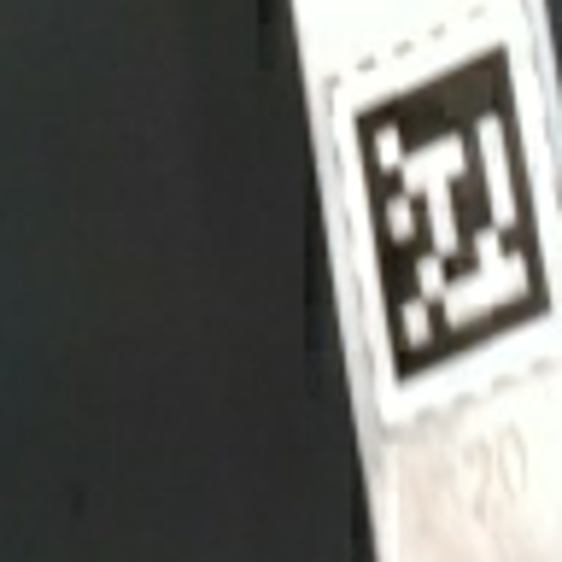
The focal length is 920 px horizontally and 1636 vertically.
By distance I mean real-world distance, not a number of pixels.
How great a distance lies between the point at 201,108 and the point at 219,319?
0.77 inches

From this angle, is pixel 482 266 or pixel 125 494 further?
pixel 125 494

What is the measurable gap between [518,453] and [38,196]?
80 millimetres

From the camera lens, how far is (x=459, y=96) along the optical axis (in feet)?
0.377

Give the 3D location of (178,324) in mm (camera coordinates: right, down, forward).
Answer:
(-16, 4, 145)

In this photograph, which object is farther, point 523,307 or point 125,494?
point 125,494

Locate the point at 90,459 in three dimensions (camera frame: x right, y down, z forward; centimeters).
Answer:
(-2.9, 1.5, 14.4)

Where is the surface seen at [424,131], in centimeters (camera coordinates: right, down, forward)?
(1.8, -1.1, 11.5)

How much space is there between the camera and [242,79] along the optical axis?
148 millimetres

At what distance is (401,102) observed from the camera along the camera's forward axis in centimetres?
11.6

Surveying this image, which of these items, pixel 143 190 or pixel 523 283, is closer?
pixel 523 283

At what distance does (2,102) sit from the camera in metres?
0.150

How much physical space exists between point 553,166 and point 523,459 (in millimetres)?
21

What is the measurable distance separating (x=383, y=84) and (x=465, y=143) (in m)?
0.011

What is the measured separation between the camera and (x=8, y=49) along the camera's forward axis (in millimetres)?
151

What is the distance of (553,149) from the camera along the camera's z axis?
0.113m

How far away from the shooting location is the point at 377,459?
111 mm

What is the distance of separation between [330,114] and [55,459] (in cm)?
5.7

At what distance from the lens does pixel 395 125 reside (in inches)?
4.54

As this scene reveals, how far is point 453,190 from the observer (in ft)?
0.373

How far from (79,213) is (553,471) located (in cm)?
7.8
